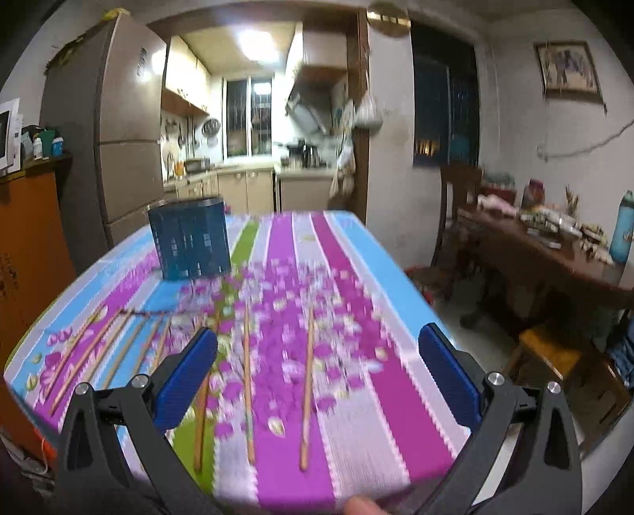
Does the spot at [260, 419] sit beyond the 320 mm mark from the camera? no
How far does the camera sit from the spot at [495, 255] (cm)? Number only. 80.9
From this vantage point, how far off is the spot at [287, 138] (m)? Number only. 3.295
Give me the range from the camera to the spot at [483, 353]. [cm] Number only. 102.7
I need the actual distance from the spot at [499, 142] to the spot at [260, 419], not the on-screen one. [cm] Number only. 246.4
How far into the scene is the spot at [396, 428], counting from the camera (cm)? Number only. 17.7
